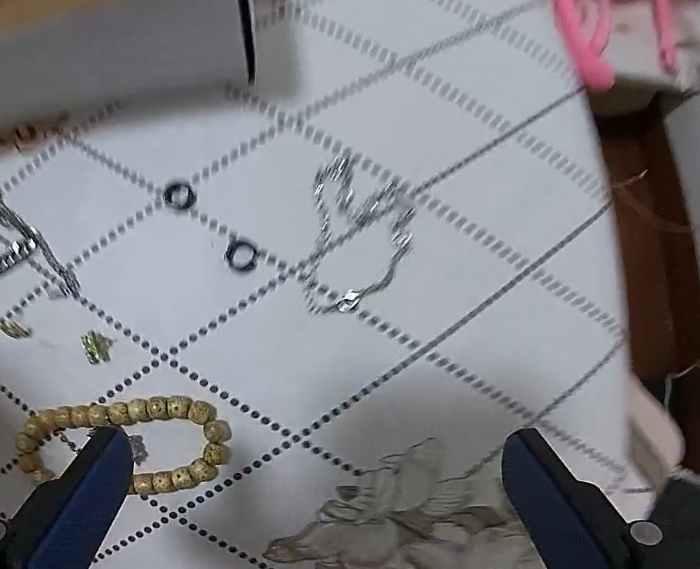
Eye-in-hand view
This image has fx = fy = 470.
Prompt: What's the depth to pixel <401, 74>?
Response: Roughly 212 millimetres.

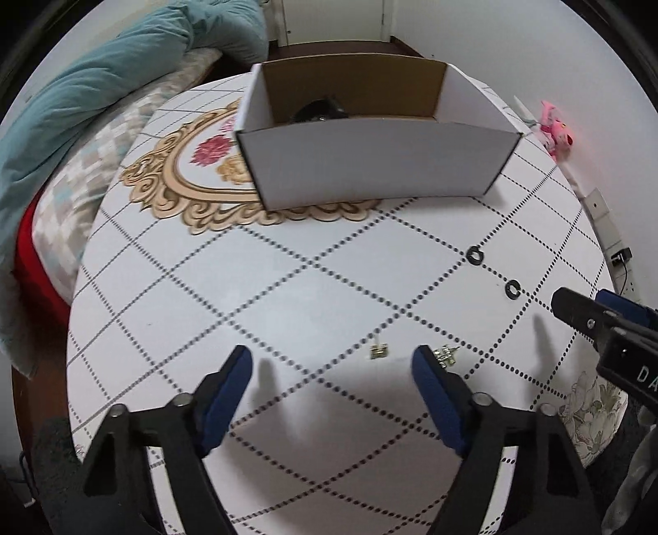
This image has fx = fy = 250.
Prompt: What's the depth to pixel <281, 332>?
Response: Roughly 140 millimetres.

